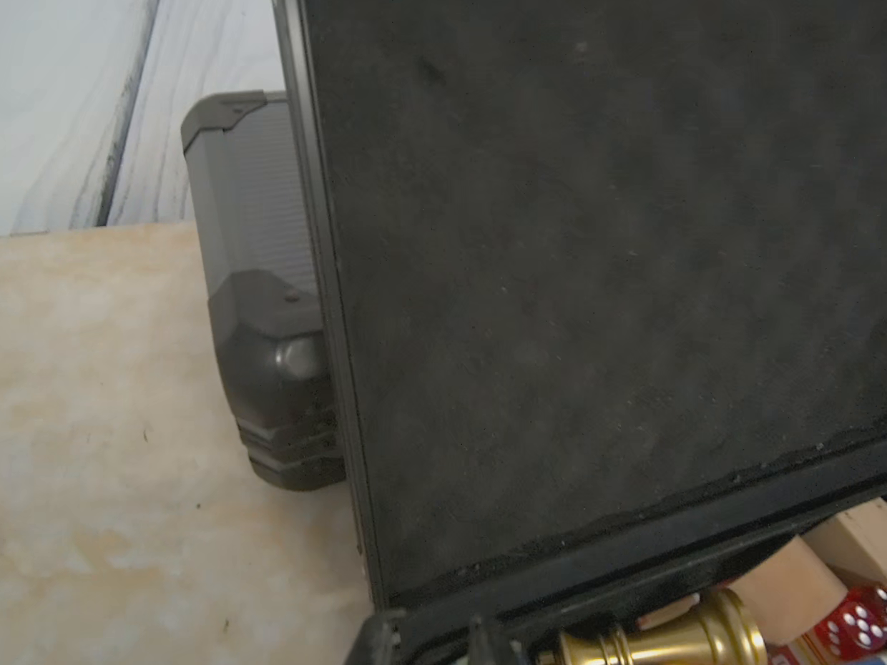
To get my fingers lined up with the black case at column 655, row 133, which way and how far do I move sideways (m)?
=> Right by 0.076 meters.
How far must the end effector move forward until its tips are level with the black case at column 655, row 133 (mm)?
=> 102 millimeters.
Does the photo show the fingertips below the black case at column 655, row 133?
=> Yes.
